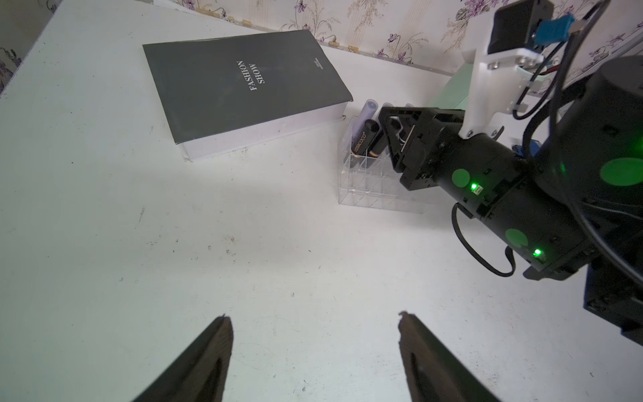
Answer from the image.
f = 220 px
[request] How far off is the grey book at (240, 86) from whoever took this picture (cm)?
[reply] 32.6
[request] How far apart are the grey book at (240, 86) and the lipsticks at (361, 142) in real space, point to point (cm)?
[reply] 19.1
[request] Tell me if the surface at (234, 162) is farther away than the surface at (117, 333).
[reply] yes
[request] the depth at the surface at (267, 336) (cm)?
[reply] 25.2
